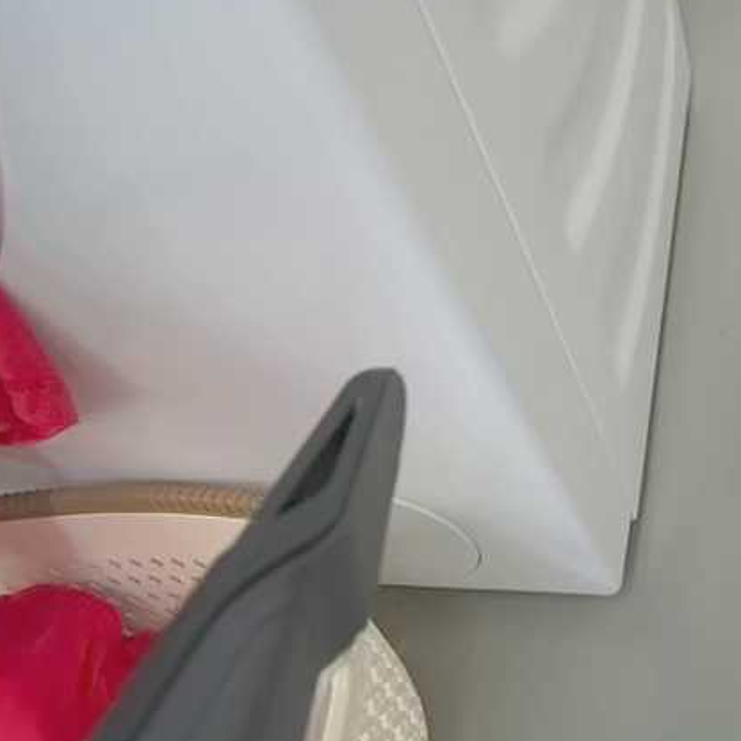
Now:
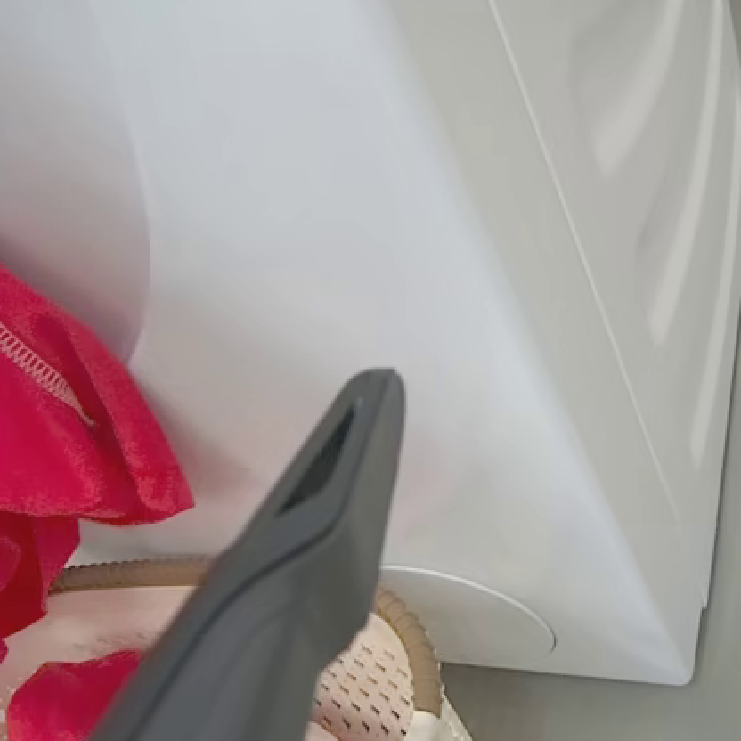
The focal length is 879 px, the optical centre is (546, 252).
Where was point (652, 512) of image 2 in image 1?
[572, 418]
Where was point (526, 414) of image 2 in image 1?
[421, 310]
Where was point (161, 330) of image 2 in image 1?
[25, 234]
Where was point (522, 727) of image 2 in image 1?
[452, 646]
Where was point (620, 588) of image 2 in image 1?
[538, 496]
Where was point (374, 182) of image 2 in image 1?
[226, 48]
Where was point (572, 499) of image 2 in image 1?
[479, 403]
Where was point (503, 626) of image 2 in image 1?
[424, 542]
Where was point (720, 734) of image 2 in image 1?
[650, 641]
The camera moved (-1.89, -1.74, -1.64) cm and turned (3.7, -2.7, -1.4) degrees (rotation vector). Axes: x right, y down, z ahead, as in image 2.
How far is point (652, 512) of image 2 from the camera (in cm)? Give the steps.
Same point in image 1: (572, 418)
Lens distortion: small
Without the rotation = (572, 418) rotated by (-3.7, 2.7, 1.4) degrees = (609, 479)
Parallax in x = 609 - 652 = -43 px
Pixels from centre = 609 - 546 = 63 px
Depth = (focal length * move right - pixels from centre * move ahead) / parallax = (879 * (-1.89) - 63 * (-1.64)) / (-43) = (-1661.31 - (-103.32)) / (-43) = -1557.99 / (-43) = 36.2 cm
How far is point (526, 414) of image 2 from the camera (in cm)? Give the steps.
Same point in image 1: (421, 310)
Lens distortion: small
Without the rotation = (421, 310) rotated by (-3.7, 2.7, 1.4) degrees = (460, 364)
Parallax in x = 460 - 526 = -66 px
Pixels from centre = 460 - 546 = -86 px
Depth = (focal length * move right - pixels from centre * move ahead) / parallax = (879 * (-1.89) - (-86) * (-1.64)) / (-66) = (-1661.31 - 141.04) / (-66) = -1802.35 / (-66) = 27.3 cm
